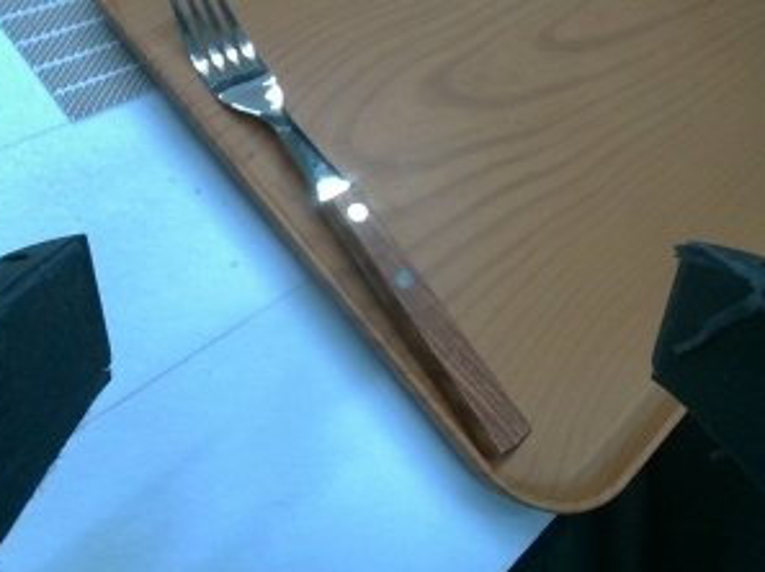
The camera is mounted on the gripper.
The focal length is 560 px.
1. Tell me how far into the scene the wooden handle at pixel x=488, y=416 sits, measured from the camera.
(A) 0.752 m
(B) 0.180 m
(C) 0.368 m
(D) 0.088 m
(B)
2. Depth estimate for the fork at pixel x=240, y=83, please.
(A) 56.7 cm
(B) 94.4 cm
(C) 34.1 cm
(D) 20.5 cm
(D)
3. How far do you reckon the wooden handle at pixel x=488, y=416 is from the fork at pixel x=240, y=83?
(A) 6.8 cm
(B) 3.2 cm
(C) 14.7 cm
(C)
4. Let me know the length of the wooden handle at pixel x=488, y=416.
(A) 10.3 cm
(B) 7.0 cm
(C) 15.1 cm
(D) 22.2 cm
(A)
